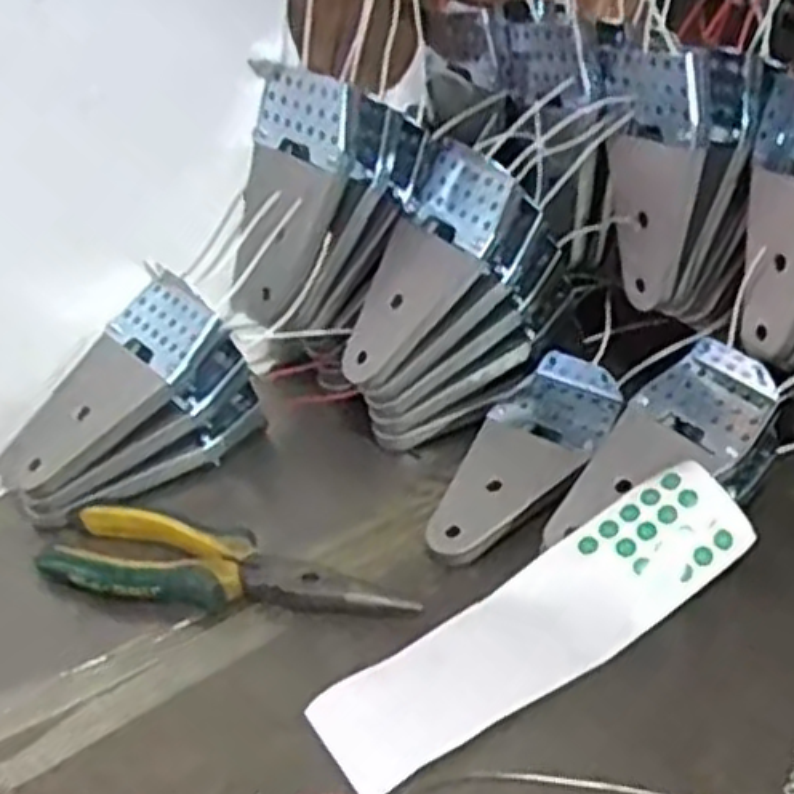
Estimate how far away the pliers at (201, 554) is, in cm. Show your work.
Opposite edges: (44, 546), (422, 608)
True span across the line of sight ~ 19.2 cm
Span in pixels = sqrt((422 - 44)**2 + (608 - 546)**2) = 383 px
Focal length ~ 1020 px
Distance = focal length * true span / span in pixels = 1020 * 19.2 / 383 = 51.1 cm
